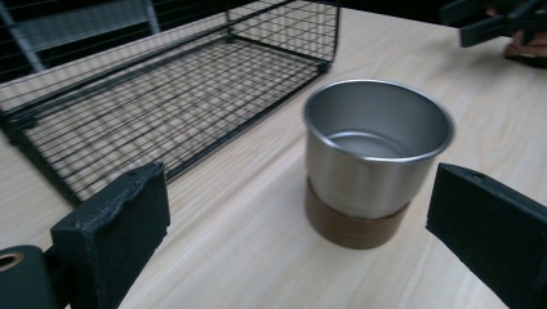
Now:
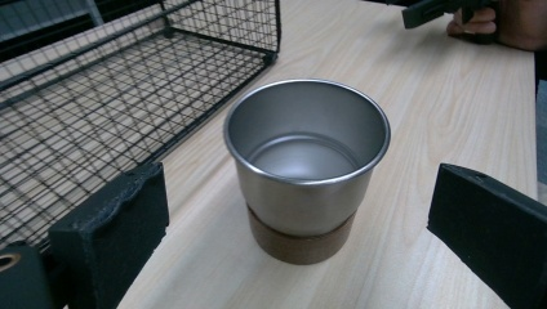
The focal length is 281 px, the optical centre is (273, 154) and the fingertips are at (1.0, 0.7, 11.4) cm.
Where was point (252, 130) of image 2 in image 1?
[322, 120]
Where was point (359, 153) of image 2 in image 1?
[417, 152]
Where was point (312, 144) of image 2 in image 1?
[371, 142]
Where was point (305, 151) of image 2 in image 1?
[364, 147]
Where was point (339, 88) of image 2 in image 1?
[405, 89]
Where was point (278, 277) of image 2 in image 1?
[330, 257]
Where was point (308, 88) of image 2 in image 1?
[375, 88]
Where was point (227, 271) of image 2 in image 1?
[283, 246]
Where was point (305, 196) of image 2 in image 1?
[367, 172]
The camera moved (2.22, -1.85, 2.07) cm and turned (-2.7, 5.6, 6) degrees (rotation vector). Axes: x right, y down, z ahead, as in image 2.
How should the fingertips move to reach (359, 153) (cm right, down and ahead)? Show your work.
Same point in image 1: (417, 152)
Lens distortion: small
Without the rotation = (417, 152) rotated by (2.7, -5.6, -6) degrees = (383, 126)
Shift in y = 126 - 153 = -27 px
Pixels from centre = 126 - 154 = -28 px
Depth = (focal length * move down - pixels from centre * move ahead) / shift = (281 * (-1.85) - (-28) * 2.07) / (-27) = (-519.85 - (-57.96)) / (-27) = -461.89 / (-27) = 17.1 cm
Right of the camera = (x - centre x) * depth / focal length = (359 - 273) * 17.1 / 281 = 5.2 cm
Down from the camera = (y - centre y) * depth / focal length = (153 - 154) * 17.1 / 281 = -0.1 cm
Offset = (right, down, depth) - fingertips = (5.2, -0.1, 17.1) - (1.0, 0.7, 11.4) = (4.2, -0.8, 5.7) cm
If I closed now, would that point be between the fingertips? no
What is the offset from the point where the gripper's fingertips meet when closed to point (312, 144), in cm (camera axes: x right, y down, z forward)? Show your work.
Same point in image 1: (371, 142)
Lens distortion: small
Without the rotation = (371, 142) rotated by (2.7, -5.6, -6) degrees = (339, 121)
Shift in x = 339 - 312 = 27 px
Pixels from centre = 339 - 273 = 66 px
Depth = (focal length * move right - pixels from centre * move ahead) / shift = (281 * 2.22 - 66 * 2.07) / 27 = (623.82 - 136.62) / 27 = 487.2 / 27 = 18.0 cm
Right of the camera = (x - centre x) * depth / focal length = (312 - 273) * 18.0 / 281 = 2.5 cm
Down from the camera = (y - centre y) * depth / focal length = (144 - 154) * 18.0 / 281 = -0.6 cm
Offset = (right, down, depth) - fingertips = (2.5, -0.6, 18.0) - (1.0, 0.7, 11.4) = (1.5, -1.3, 6.6) cm
If I closed now, would that point be between the fingertips? no
